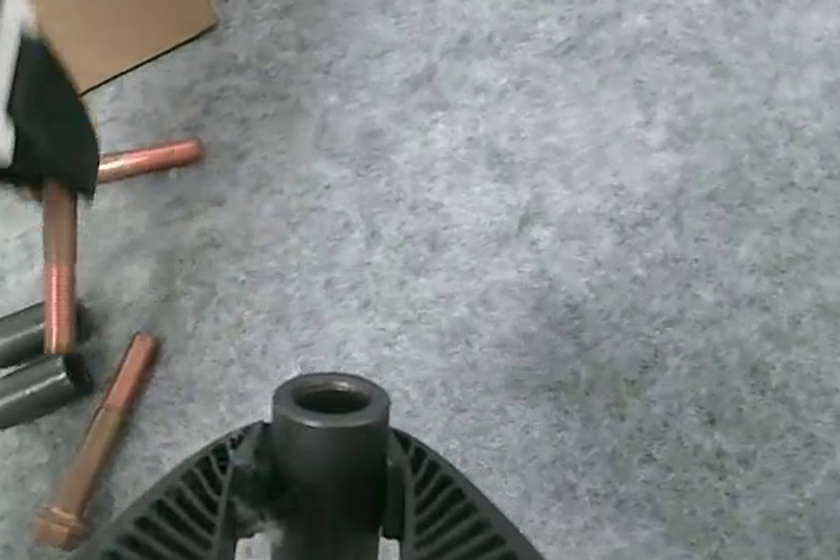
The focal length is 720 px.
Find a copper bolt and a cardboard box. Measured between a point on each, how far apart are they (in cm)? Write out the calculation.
Copper bolt: pixel (60, 520), depth ~ 22.9 cm
Cardboard box: pixel (117, 4), depth ~ 27.1 cm
Gap across the image ~ 18.2 cm
Depth gap = 27.1 - 22.9 = 4.2 cm
Straight-line distance = sqrt(gap across the image**2 + depth gap**2) = sqrt(18.2**2 + 4.2**2) = 18.7 cm
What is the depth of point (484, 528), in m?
0.105
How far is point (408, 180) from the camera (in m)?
0.254
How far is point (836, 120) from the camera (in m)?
0.224
